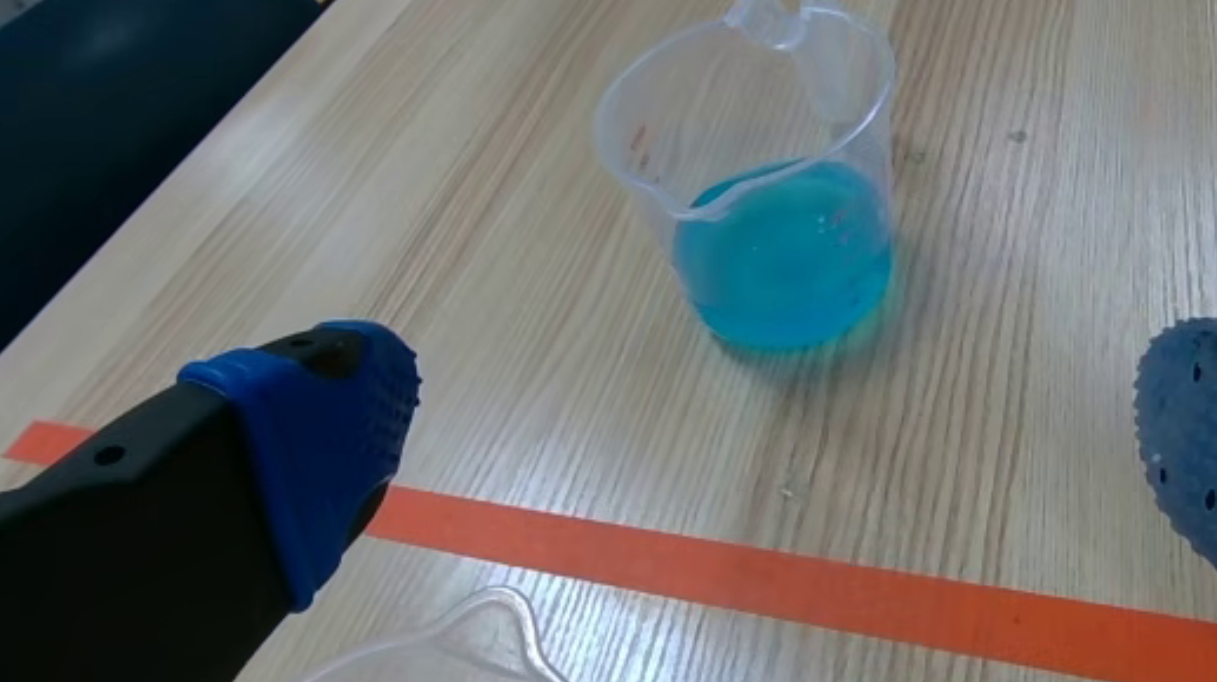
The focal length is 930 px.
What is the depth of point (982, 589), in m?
0.249
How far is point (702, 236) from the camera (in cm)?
27.2
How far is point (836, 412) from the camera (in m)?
0.300
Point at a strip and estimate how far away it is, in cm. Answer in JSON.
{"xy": [1211, 662], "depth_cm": 22.2}
